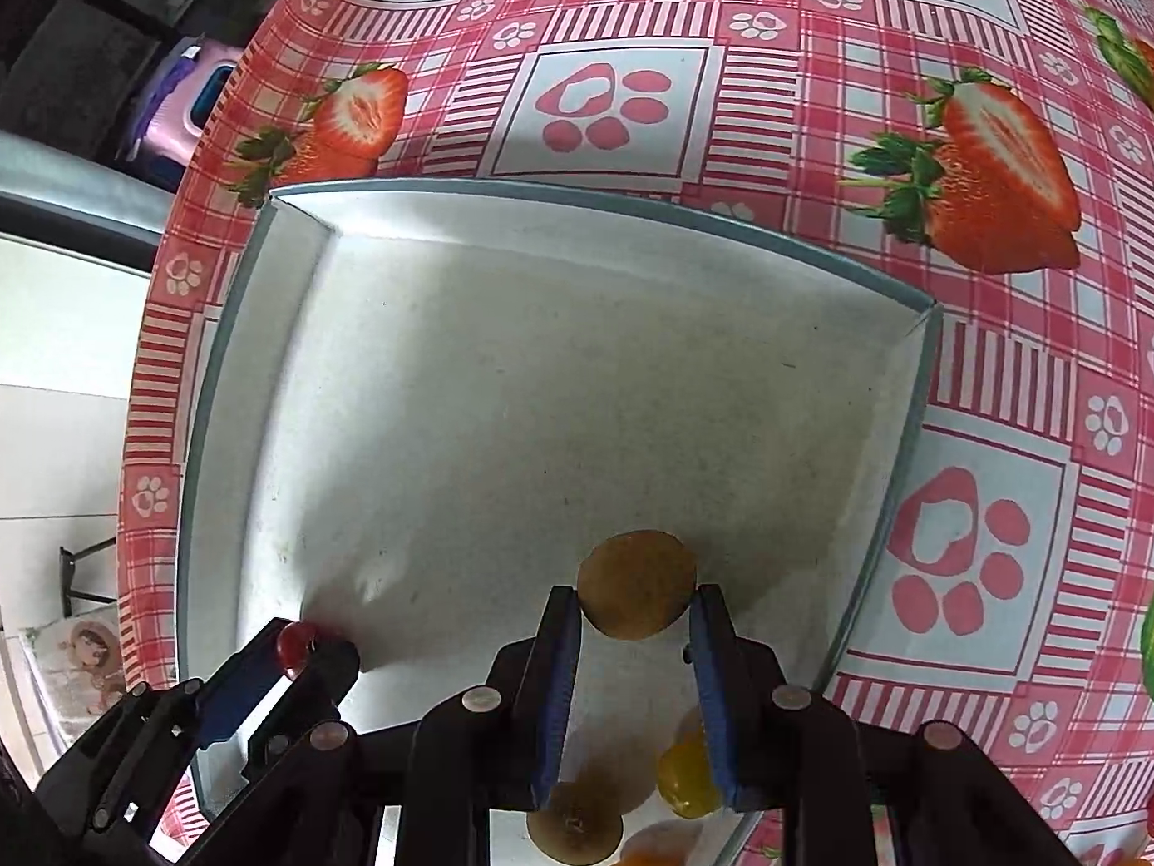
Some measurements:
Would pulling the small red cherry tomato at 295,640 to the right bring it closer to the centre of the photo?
yes

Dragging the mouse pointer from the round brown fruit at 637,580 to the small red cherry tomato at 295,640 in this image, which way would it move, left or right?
left

